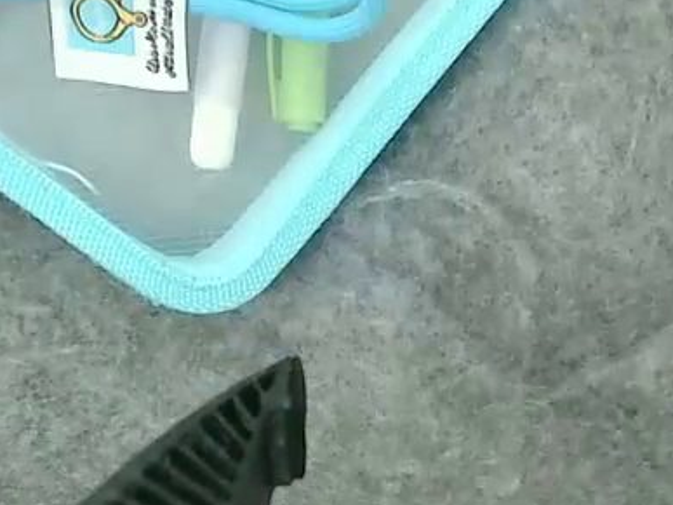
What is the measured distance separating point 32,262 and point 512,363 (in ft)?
0.44

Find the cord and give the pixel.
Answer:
(280, 20)

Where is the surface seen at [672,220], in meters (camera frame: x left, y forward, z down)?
(-0.097, 0.222, -0.009)

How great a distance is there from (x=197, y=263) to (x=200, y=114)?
0.04 meters

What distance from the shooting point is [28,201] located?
0.20m

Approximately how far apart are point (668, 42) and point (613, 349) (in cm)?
8.8

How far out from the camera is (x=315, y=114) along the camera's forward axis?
211mm

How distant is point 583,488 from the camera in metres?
0.23

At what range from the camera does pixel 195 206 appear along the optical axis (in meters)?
0.21

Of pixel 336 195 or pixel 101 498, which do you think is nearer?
pixel 101 498

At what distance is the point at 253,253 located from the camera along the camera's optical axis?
0.20 m

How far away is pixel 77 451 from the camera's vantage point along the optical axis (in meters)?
0.21

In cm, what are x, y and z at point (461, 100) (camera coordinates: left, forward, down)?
(-3.4, 21.3, -4.2)

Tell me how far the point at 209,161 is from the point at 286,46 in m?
0.04

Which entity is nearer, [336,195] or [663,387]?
[336,195]

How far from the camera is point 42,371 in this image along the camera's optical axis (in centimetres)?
21.2

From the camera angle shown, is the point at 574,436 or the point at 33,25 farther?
the point at 574,436

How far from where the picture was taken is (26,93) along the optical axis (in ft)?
0.67
